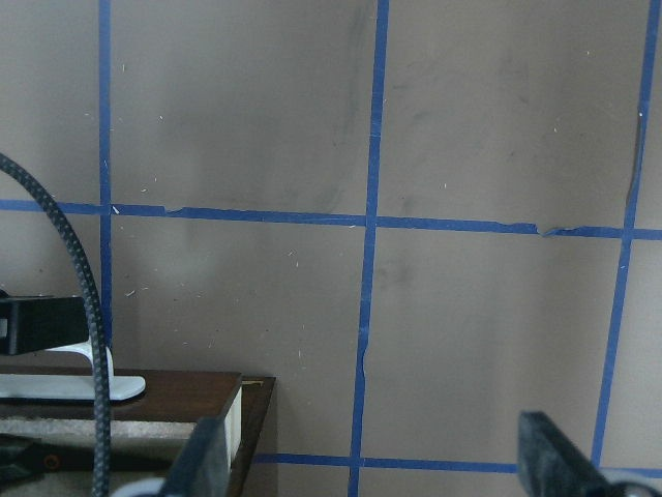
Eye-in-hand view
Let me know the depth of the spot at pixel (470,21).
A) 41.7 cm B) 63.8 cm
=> A
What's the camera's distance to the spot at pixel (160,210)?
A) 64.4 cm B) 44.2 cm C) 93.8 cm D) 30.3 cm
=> B
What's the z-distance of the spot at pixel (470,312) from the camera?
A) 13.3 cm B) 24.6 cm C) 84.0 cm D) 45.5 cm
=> D
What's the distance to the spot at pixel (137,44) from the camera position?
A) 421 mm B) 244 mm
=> A
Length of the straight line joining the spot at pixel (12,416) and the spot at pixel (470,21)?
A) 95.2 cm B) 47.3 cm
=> B
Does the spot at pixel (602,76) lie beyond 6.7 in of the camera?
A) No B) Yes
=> B
